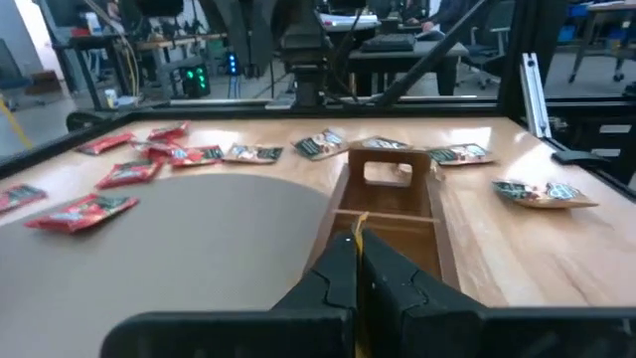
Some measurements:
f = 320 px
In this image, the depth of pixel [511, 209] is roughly 0.300 m.
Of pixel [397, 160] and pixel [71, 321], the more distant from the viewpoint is pixel [397, 160].
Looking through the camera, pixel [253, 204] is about 0.331 m away.
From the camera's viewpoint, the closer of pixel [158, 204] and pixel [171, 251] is pixel [171, 251].
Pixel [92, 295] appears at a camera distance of 0.227 m.
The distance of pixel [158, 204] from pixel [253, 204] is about 0.104 m.
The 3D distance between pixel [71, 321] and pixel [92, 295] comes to 0.022 m.
